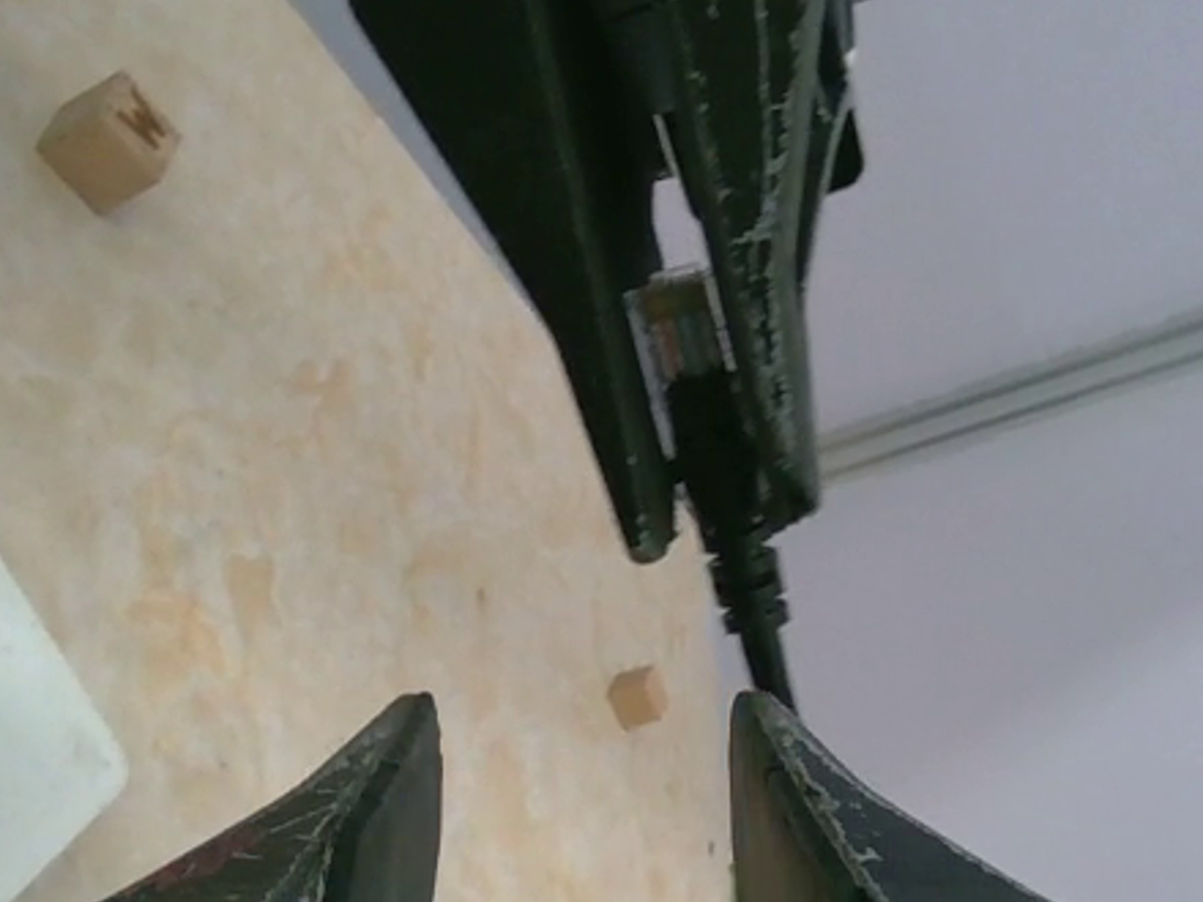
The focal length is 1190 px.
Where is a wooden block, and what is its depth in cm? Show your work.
Location: (107, 143)
Opposite edges: (69, 184), (148, 105)
Apparent span = √((148 - 69)² + (184 - 105)²) = 112 px
Physical span ≈ 3.9 cm
Distance from the camera = focal length × physical span / apparent span = 1190 × 3.9 / 112 = 41.4 cm
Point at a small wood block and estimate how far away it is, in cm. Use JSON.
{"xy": [638, 690], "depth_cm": 69.8}
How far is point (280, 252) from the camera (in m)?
0.515
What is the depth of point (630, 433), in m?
0.136
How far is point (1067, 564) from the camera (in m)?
0.827
